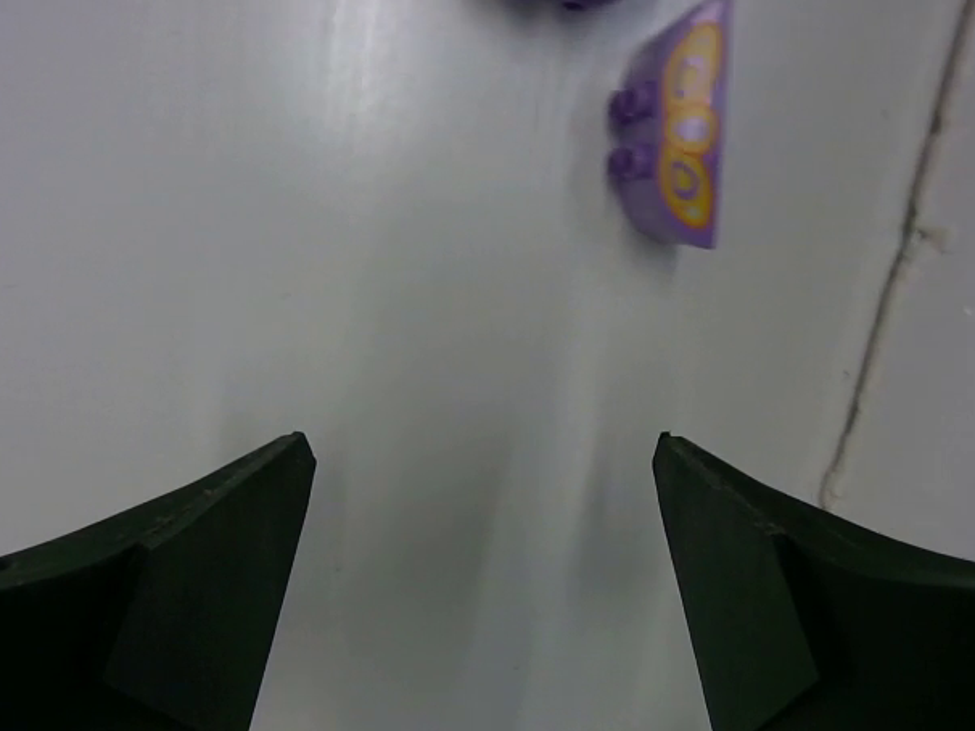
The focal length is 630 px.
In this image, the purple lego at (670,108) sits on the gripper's right.
